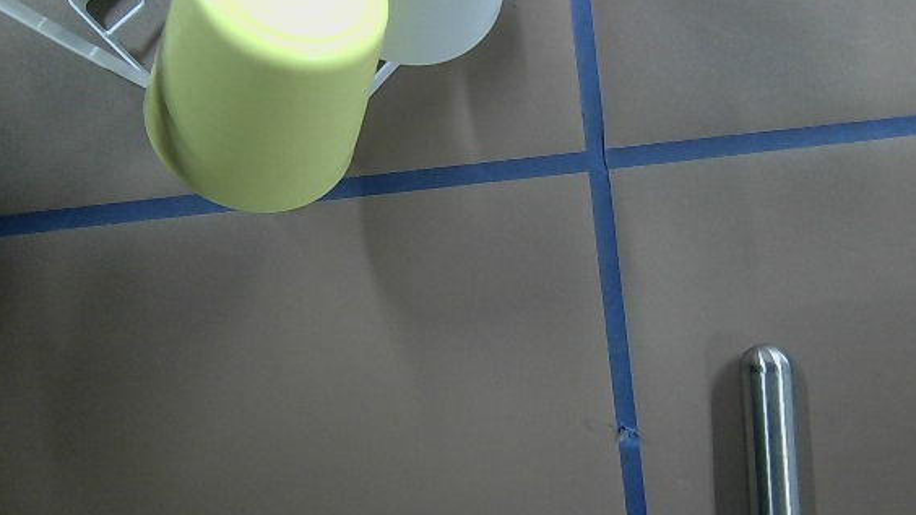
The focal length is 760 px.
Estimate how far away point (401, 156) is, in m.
0.361
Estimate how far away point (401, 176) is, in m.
0.362
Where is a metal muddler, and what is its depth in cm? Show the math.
Pixel: (775, 497)
Endpoints: (752, 504), (801, 501)
Size in the image = √((801 - 752)² + (504 - 501)²) = 49 px
Actual size ≈ 2.2 cm
Depth = focal length · actual size / size in the image = 760 · 2.2 / 49 = 34.1 cm
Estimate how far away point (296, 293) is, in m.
0.361
